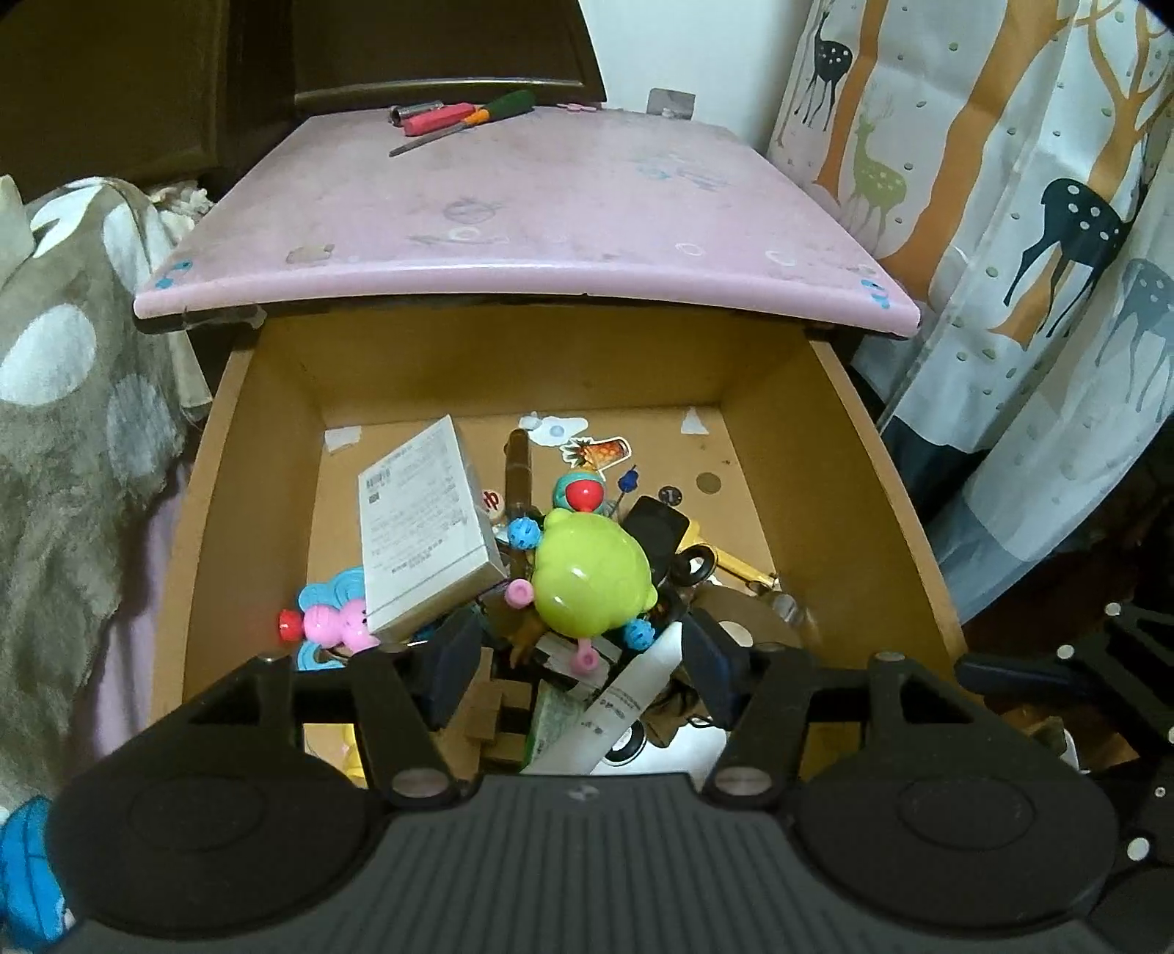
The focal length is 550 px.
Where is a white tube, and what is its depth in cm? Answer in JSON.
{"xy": [621, 704], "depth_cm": 24.4}
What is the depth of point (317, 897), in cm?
3.7
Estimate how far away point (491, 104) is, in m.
0.419
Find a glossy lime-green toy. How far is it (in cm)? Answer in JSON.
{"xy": [593, 577], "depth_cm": 26.2}
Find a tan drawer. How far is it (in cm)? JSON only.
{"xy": [813, 505], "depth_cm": 34.0}
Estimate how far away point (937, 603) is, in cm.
23.0
